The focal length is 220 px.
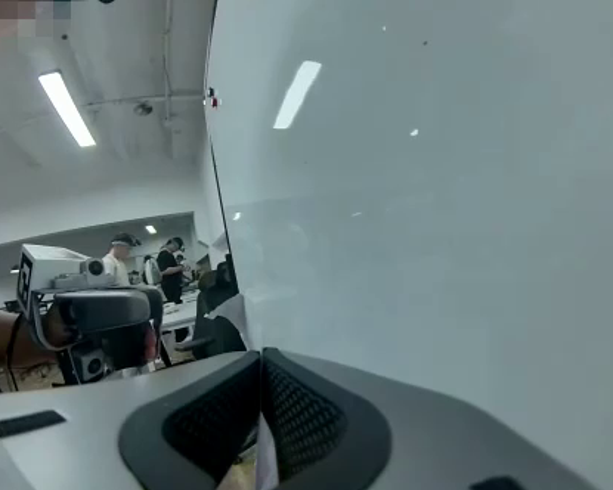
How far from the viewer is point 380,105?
0.117 m

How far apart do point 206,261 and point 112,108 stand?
3.166 meters

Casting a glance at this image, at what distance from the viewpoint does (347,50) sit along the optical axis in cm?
12.2

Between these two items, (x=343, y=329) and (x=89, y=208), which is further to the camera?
(x=89, y=208)

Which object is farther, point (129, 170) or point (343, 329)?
point (129, 170)

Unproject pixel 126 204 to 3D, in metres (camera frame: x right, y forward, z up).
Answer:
(-3.115, 3.091, 0.736)

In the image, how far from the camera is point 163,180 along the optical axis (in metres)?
3.375

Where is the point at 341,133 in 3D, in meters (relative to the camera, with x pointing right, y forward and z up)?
(0.027, 0.150, 0.079)

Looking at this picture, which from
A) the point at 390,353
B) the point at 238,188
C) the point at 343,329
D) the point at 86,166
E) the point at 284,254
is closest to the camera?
the point at 390,353

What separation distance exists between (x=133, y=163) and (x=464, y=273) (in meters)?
4.505

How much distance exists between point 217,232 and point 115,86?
2.212 m

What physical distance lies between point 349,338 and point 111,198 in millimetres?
4456

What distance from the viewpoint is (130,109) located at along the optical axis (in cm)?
198.9

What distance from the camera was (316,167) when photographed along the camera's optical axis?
7.34 inches

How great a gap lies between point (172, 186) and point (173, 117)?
4.822ft

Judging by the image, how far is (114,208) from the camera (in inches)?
117.64

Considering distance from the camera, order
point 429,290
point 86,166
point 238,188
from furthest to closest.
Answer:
1. point 86,166
2. point 238,188
3. point 429,290

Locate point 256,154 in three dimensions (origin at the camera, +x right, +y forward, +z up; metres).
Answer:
(-0.071, 0.308, 0.135)

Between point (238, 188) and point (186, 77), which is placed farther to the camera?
point (186, 77)

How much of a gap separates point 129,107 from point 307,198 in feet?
10.495

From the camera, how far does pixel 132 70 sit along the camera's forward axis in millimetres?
1523

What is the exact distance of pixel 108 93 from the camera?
1620mm

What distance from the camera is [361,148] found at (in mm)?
139
